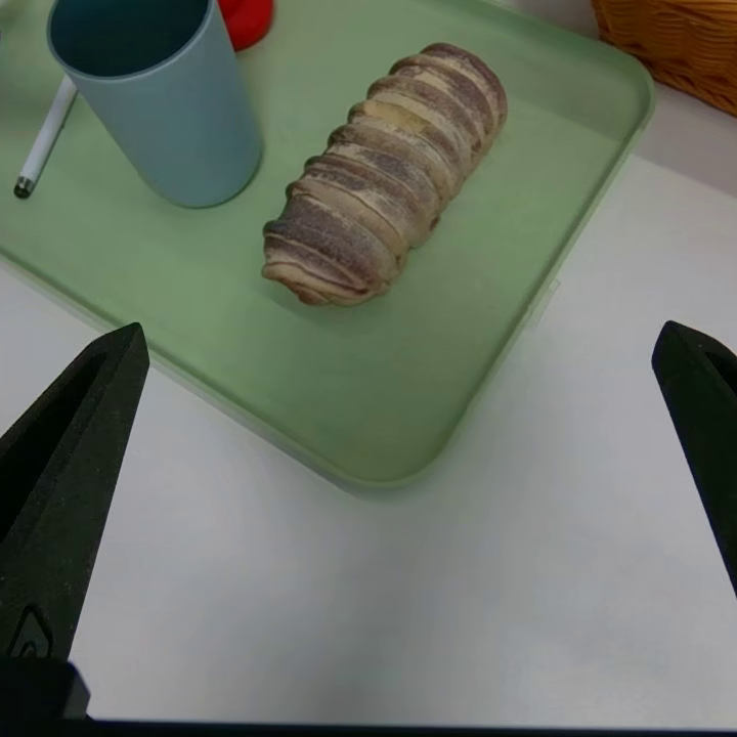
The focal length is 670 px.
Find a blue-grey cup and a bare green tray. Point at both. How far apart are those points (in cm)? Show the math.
Blue-grey cup: at (142, 37), depth ≈ 31.0 cm
Bare green tray: at (356, 382), depth ≈ 31.7 cm
Difference across the image ≈ 19.1 cm
Depth difference = 31.7 - 31.0 = 0.7 cm
Distance = √(difference across the image² + depth difference²) = √(19.1² + 0.7²) = 19.1 cm
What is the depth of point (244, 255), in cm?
34.6
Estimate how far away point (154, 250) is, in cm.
35.5
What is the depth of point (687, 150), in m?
0.337
